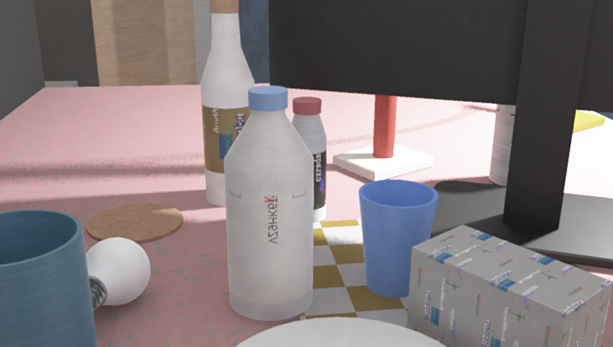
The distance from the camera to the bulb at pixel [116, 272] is 0.498 m.
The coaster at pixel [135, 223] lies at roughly 0.675 m from the camera.
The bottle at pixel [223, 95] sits 0.686 m from the camera.
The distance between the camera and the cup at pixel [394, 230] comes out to 0.509 m.
